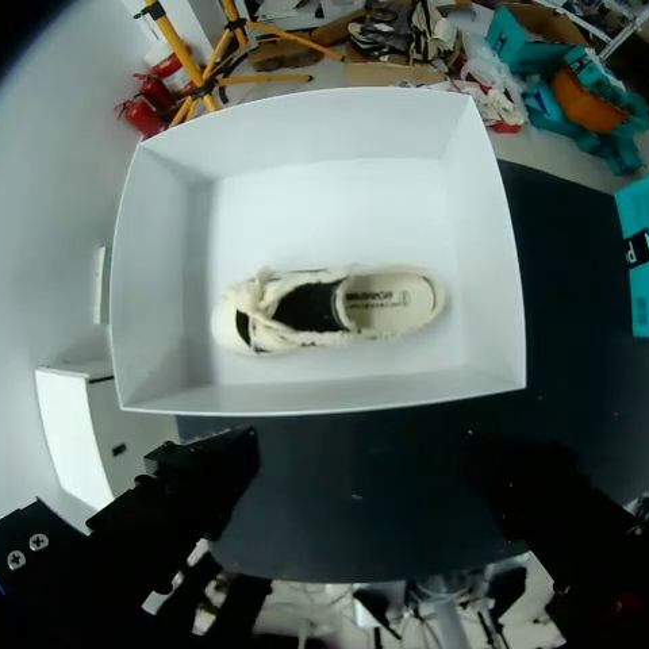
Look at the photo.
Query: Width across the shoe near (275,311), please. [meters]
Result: ~0.068 m
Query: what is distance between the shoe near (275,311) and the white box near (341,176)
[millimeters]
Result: ~204 mm
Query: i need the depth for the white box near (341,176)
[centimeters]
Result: ~33.9 cm
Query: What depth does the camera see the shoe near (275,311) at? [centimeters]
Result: ~28.0 cm
